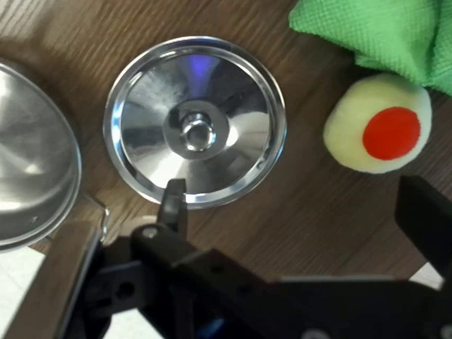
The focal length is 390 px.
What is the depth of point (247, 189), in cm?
23.8
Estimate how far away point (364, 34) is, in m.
0.17
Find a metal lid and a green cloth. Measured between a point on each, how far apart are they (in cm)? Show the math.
Metal lid: pixel (193, 123), depth: about 21.6 cm
Green cloth: pixel (416, 11), depth: about 17.5 cm
Gap across the image: about 11.4 cm
Depth gap = 21.6 - 17.5 = 4.1 cm
Total distance = sqrt(gap across the image^2 + depth gap^2) = sqrt(11.4^2 + 4.1^2) = 12.1 cm
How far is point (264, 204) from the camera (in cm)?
25.0
